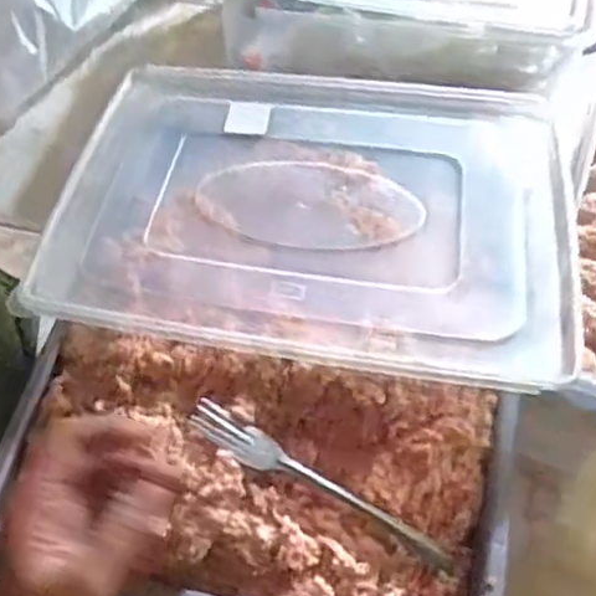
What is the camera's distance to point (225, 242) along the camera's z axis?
0.537 m

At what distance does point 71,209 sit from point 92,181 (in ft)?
0.114

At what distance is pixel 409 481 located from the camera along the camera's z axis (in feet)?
1.545

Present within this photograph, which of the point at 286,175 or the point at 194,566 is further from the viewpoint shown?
the point at 286,175

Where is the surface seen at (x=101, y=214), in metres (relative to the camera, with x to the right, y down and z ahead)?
(-0.145, -0.062, 0.537)

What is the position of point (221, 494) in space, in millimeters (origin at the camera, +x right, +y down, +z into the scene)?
(-44, 112, 420)

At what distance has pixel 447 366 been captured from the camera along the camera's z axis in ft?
1.547

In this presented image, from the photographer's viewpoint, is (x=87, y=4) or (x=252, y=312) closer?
(x=252, y=312)

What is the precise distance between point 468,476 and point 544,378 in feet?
0.241

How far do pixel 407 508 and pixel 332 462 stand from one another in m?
0.051

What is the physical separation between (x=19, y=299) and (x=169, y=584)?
0.207 metres

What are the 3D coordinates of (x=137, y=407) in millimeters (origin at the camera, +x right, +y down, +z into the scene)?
(-99, 67, 448)

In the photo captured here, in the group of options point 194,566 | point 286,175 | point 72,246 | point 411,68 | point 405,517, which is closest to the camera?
point 194,566

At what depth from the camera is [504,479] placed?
1.518 ft

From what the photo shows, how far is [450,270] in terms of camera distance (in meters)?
0.526

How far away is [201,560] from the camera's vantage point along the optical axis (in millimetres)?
409

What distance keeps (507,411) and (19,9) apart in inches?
24.21

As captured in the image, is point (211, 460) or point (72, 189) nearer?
point (211, 460)

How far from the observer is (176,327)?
46.6 cm

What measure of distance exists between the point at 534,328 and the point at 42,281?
0.317 metres

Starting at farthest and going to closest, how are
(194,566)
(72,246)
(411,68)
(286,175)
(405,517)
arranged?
(411,68), (286,175), (72,246), (405,517), (194,566)

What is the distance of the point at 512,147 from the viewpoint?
594 mm

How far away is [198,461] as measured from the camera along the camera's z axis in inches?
16.98
